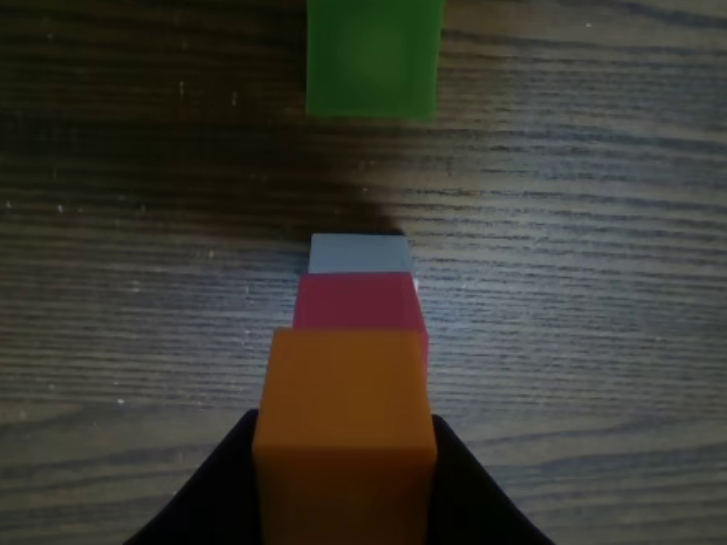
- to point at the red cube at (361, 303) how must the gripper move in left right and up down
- right 4mm, up 13mm
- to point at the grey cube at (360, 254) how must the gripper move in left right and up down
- right 3mm, up 11mm
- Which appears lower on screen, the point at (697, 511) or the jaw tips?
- the point at (697, 511)
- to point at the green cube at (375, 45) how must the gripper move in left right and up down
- right 5mm, up 63mm
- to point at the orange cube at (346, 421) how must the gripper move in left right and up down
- right 2mm, up 18mm
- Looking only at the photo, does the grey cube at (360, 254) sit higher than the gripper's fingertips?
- yes
